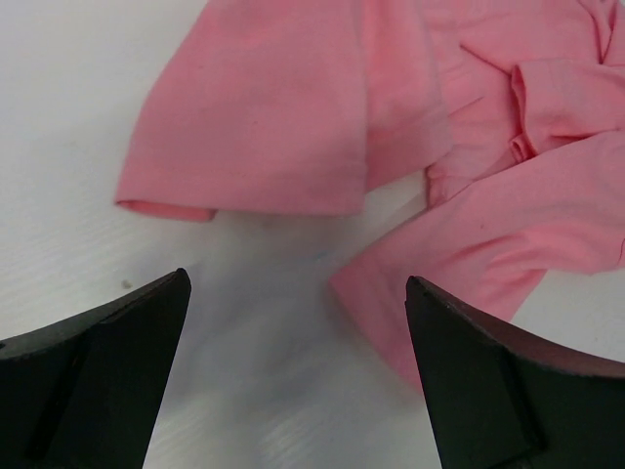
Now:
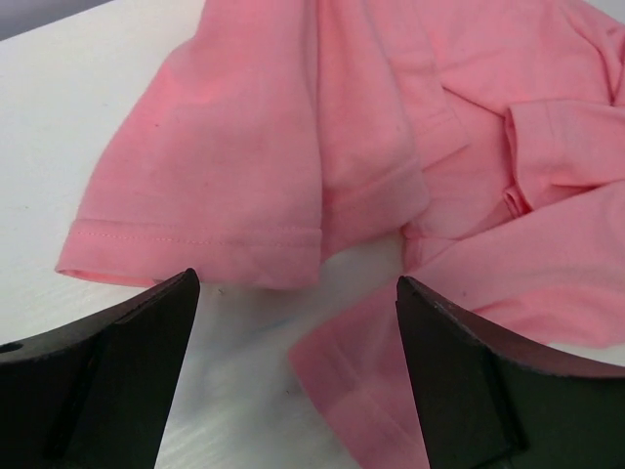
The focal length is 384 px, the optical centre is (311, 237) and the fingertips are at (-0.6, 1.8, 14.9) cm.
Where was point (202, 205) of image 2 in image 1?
[252, 142]
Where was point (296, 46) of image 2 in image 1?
out of view
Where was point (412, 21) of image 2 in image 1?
out of view
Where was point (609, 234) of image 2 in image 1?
[600, 175]
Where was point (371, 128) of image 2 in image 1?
[407, 74]
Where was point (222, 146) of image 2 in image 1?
[270, 87]
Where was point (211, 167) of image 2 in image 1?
[260, 107]
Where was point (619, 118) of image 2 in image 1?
[607, 76]
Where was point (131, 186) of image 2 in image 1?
[183, 123]
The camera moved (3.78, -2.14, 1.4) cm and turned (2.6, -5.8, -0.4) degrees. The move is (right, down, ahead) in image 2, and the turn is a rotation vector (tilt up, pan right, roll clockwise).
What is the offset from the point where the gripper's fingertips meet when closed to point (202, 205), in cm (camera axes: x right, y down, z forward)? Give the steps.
Same point in image 1: (252, 142)
Lens distortion: small
Without the rotation = (252, 142) rotated by (-2.6, 5.8, 0.4) degrees = (292, 161)
Shift in x = 292 - 202 = 90 px
Pixels from centre = 292 - 311 = -19 px
Depth = (focal length * move right - pixels from centre * move ahead) / shift = (384 * 3.78 - (-19) * 1.4) / 90 = (1451.52 - (-26.6)) / 90 = 1478.12 / 90 = 16.4 cm
Right of the camera = (x - centre x) * depth / focal length = (202 - 311) * 16.4 / 384 = -4.7 cm
Down from the camera = (y - centre y) * depth / focal length = (205 - 237) * 16.4 / 384 = -1.4 cm
From the fingertips = (right, down, depth) - fingertips = (-4.7, -1.4, 16.4) - (-0.6, 1.8, 14.9) = (-4.1, -3.2, 1.5) cm
Between the fingers? no
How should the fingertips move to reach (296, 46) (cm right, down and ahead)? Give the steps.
Same point in image 1: out of view, so can't triangulate
Estimated depth ~ 15.9 cm
Right of the camera = (x - centre x) * depth / focal length = (296 - 311) * 15.9 / 384 = -0.6 cm
Down from the camera = (y - centre y) * depth / focal length = (46 - 237) * 15.9 / 384 = -7.9 cm
From the fingertips = (right, down, depth) - fingertips = (-0.6, -7.9, 15.9) - (-0.6, 1.8, 14.9) = (0.0, -9.7, 1.0) cm
Between the fingers? no
